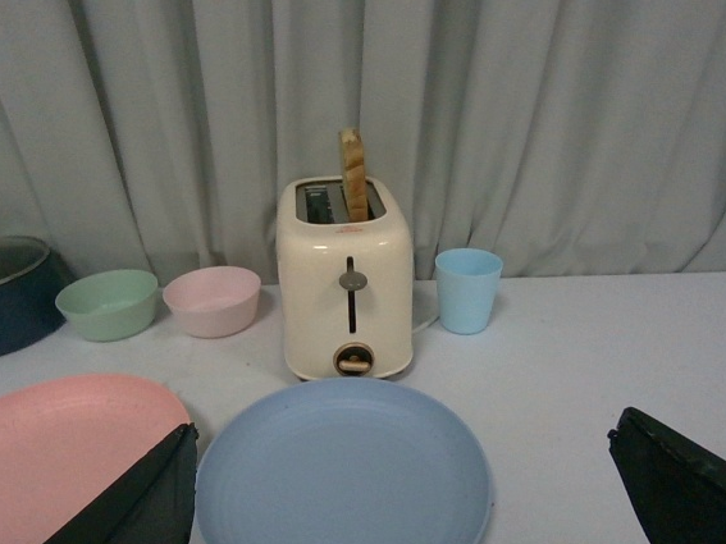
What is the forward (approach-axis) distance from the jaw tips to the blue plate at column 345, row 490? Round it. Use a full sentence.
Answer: The forward distance from the fingertips along the gripper's pointing direction to the blue plate at column 345, row 490 is 8 inches.
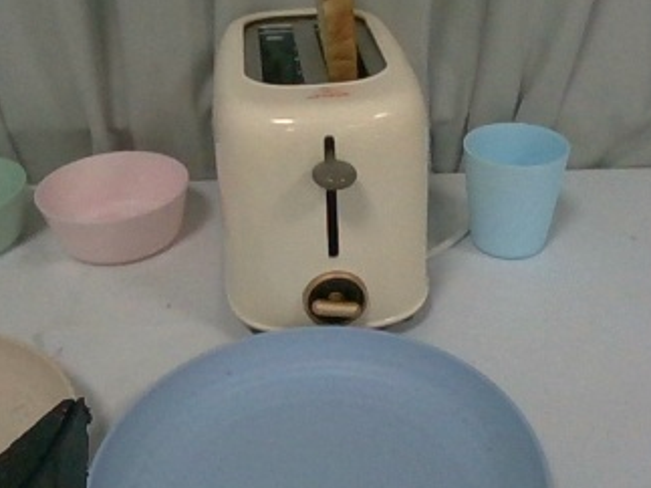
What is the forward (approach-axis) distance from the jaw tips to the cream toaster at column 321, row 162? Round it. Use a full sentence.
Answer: The forward distance from the fingertips along the gripper's pointing direction to the cream toaster at column 321, row 162 is 13 inches.
